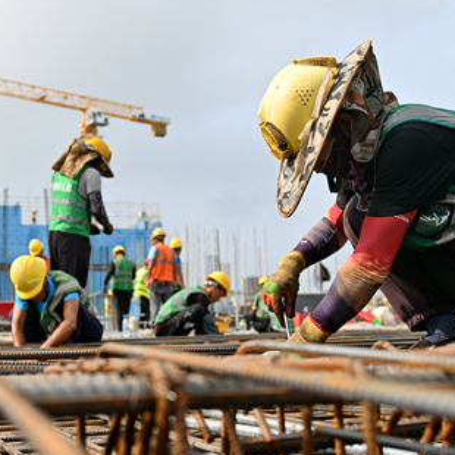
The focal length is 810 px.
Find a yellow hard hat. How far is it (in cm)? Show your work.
Position in the image: (294, 103)
Edges: (270, 151), (320, 57)
Span in pixels = sqrt((320 - 270)**2 + (151 - 57)**2) = 106 px
True span ~ 25.8 cm
Depth = focal length * true span / span in pixels = 810 * 25.8 / 106 = 197.2 cm
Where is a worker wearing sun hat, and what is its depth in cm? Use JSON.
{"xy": [423, 209], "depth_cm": 195.3}
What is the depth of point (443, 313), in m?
2.264
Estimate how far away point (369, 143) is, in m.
1.934
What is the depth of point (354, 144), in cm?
194.1
